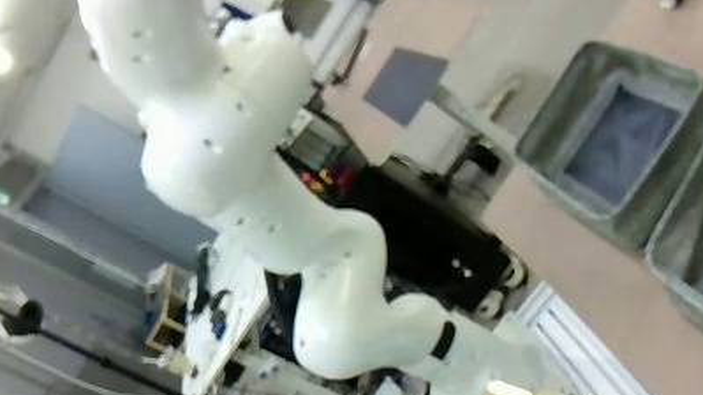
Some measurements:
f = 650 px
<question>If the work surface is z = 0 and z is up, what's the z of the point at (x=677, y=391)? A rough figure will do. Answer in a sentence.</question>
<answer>Its height is 0 cm.</answer>
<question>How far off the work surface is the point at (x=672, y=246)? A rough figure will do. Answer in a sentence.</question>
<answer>It's 6 cm up.</answer>
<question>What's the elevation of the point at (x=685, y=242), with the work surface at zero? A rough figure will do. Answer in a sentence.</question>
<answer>It's 5 cm up.</answer>
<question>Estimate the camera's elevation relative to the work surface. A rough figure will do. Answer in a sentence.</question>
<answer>It's 55 cm up.</answer>
